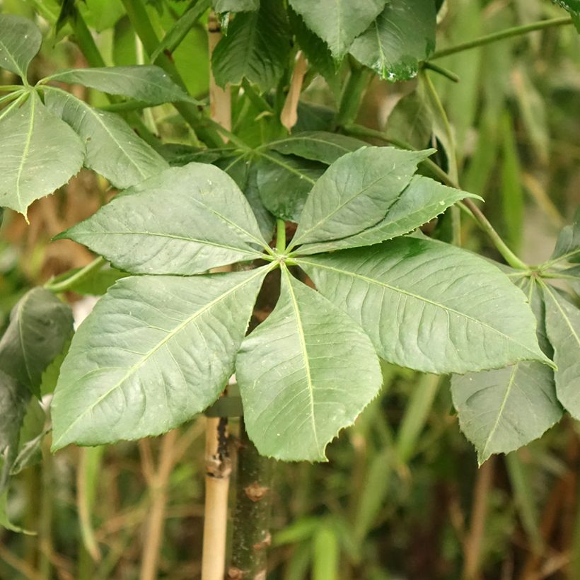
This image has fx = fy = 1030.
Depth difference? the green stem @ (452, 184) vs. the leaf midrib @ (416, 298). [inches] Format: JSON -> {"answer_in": 4.7}
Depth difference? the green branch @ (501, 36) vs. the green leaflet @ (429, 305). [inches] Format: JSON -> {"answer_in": 6.0}
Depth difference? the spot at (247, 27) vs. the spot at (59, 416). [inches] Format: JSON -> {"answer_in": 4.4}
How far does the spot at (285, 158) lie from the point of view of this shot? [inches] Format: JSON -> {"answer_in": 22.2}
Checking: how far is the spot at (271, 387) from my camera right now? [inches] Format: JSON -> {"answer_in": 18.0}
